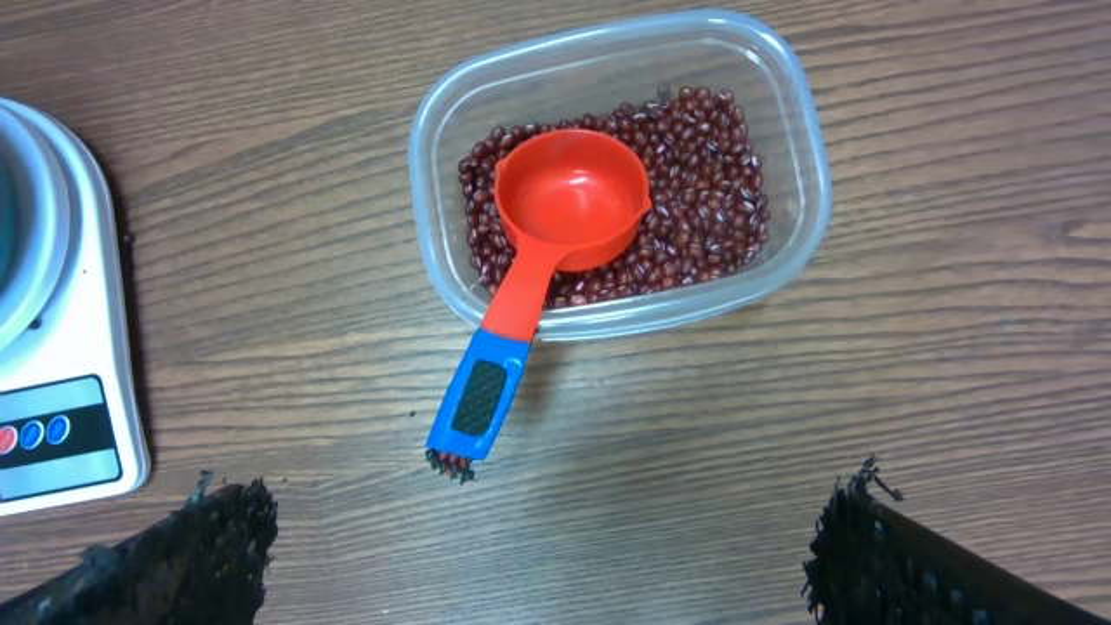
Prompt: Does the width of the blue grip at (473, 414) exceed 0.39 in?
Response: Yes

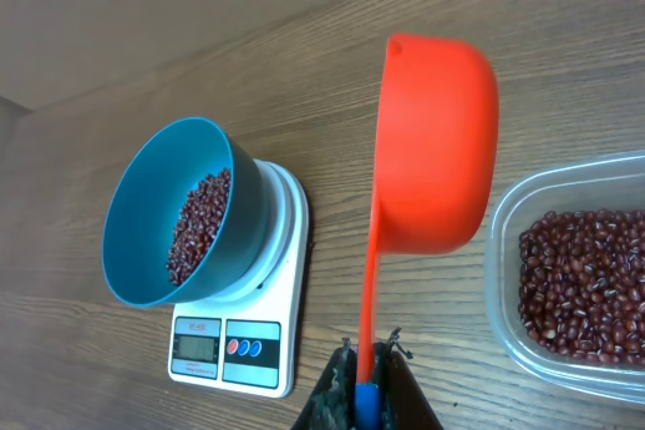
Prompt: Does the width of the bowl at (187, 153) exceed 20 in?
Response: No

